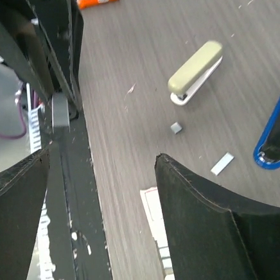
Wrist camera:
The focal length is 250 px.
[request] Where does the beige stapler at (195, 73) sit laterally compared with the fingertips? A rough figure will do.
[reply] 13 cm right
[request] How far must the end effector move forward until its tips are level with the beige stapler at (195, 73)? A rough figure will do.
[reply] approx. 21 cm
